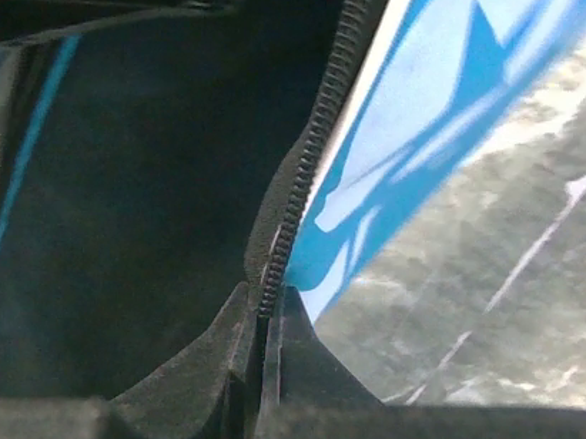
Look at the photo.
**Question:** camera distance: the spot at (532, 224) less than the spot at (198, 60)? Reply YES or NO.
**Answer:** NO

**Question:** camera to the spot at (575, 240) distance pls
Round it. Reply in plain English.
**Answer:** About 13 inches.

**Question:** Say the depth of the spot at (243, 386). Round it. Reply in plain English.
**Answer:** 3 inches or so.

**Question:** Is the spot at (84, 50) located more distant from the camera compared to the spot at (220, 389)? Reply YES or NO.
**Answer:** YES

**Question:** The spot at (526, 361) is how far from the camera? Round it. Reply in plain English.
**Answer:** The depth is 13 inches.

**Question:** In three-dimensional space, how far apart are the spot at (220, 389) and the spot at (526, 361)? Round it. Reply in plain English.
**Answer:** The distance is about 12 inches.

